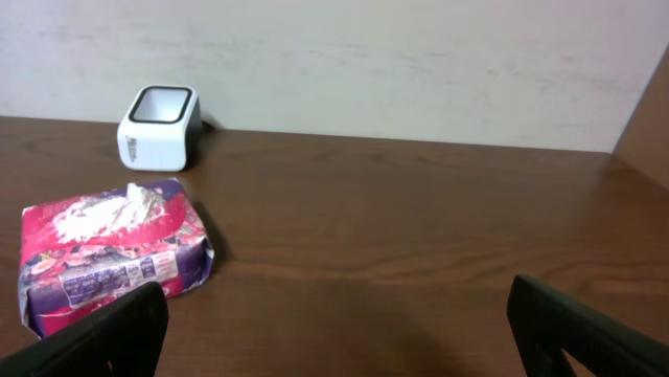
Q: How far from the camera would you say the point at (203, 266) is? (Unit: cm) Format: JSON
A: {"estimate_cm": 29.0}
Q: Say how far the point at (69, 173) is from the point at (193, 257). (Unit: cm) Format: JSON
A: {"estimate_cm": 31.2}
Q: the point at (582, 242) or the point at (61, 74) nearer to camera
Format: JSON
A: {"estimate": "point at (582, 242)"}
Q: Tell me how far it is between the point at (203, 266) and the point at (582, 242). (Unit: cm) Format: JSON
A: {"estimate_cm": 42.2}
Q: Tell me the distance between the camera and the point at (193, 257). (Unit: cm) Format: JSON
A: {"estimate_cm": 27.2}
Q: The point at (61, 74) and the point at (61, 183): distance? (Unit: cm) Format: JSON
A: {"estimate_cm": 23.6}
